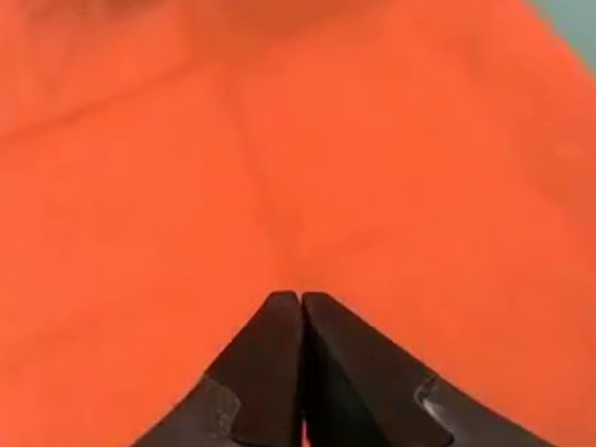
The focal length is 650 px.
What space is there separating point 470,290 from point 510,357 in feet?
0.082

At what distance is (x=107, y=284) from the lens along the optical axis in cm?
23.8

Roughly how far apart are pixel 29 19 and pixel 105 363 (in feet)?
0.632

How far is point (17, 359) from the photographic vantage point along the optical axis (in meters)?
0.226

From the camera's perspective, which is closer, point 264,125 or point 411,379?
point 411,379

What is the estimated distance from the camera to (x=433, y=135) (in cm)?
25.6

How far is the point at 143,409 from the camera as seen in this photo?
0.212 m

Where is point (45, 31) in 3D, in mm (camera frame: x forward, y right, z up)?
(311, -126, 96)

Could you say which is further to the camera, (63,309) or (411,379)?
(63,309)

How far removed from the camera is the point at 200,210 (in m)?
0.250

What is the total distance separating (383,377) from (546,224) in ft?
0.572

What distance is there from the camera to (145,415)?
0.211m

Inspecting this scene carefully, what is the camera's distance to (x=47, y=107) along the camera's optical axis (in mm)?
286

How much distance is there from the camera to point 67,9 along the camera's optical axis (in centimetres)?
31.6

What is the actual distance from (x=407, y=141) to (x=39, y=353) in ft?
0.519

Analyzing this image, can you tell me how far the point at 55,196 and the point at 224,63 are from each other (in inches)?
3.66

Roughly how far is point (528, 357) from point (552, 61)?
0.411ft

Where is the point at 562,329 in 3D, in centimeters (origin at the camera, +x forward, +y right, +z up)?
(21.3, 8.2, -3.3)

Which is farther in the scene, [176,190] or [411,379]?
[176,190]

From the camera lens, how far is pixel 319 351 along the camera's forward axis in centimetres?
8.7

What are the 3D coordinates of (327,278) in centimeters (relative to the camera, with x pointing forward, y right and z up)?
(22.9, 0.9, -1.9)
